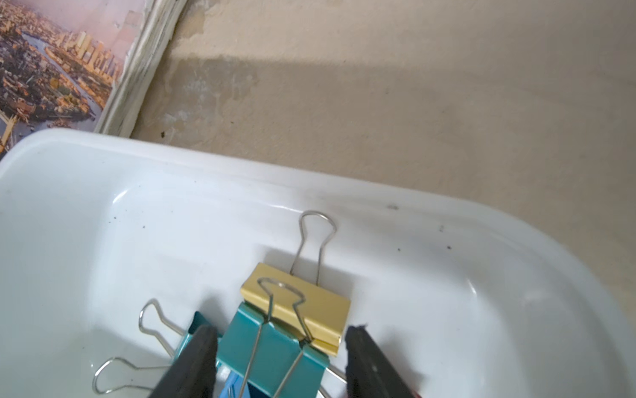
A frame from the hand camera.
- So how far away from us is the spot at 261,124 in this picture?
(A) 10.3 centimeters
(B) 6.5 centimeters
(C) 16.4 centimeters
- (C)
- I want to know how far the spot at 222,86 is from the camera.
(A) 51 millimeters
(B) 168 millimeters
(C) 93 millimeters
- (B)
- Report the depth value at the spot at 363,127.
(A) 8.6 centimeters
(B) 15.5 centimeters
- (B)
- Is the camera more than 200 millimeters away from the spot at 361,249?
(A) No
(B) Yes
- (A)
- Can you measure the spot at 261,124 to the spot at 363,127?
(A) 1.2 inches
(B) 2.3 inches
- (B)
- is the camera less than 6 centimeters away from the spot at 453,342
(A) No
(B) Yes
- (A)
